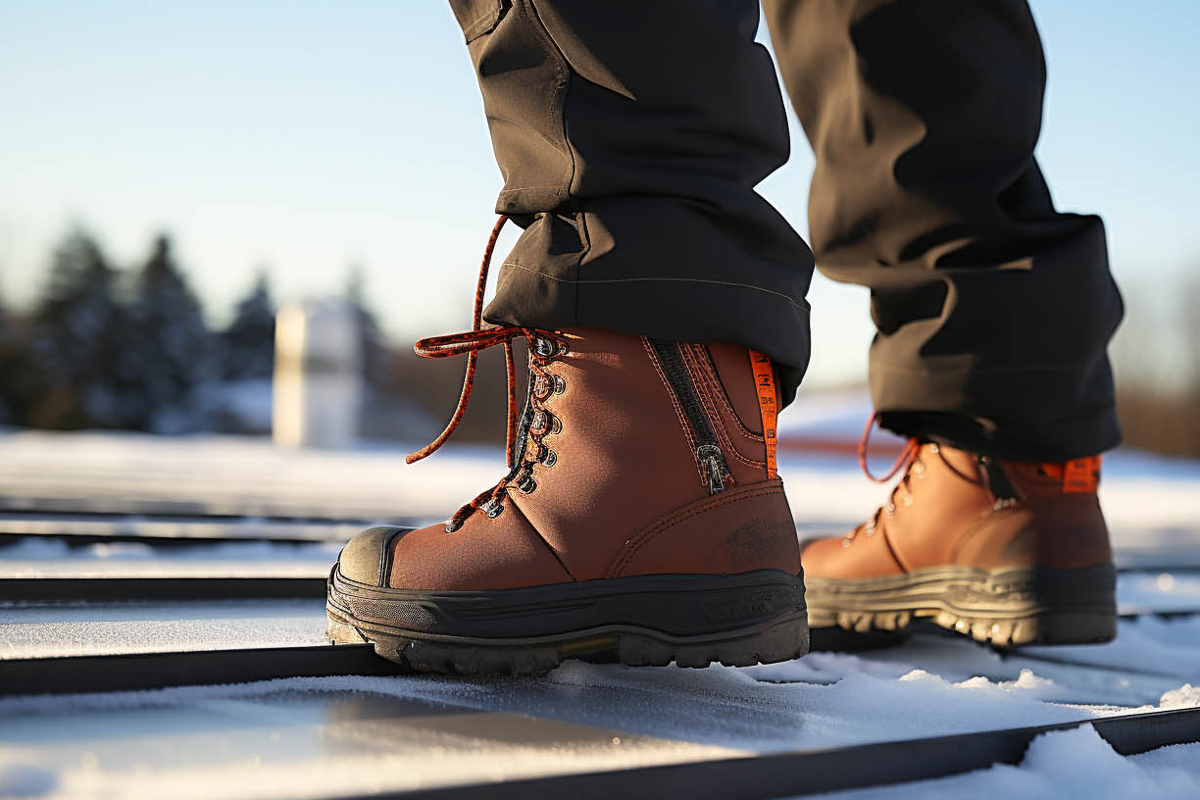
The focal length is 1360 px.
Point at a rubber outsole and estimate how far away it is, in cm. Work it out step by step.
Pixel: (578, 647)
Edge pixels: (330, 639), (806, 647)
Apparent size = sqrt((806 - 330)^2 + (647 - 639)^2) = 476 px
Real size: about 28.4 cm
Depth = focal length * real size / apparent size = 1360 * 28.4 / 476 = 81.1 cm
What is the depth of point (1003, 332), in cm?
105.2
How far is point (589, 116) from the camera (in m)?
0.814
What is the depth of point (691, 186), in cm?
82.1
